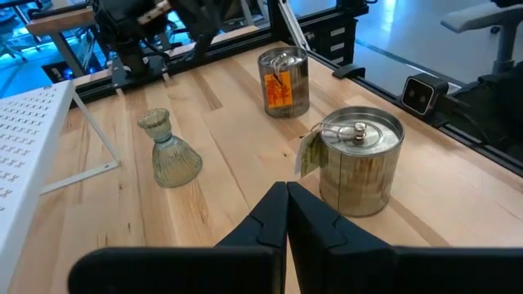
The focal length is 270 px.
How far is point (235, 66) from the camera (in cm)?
65.4
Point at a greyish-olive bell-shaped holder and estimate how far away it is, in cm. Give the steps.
Location: (176, 160)
Edges: (159, 109), (183, 183)
Apparent span = sqrt((183 - 159)^2 + (183 - 109)^2) = 78 px
Actual span: about 10.7 cm
Distance = focal length * actual span / apparent span = 270 * 10.7 / 78 = 37.0 cm
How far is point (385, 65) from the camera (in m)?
2.372
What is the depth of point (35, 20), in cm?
160.5
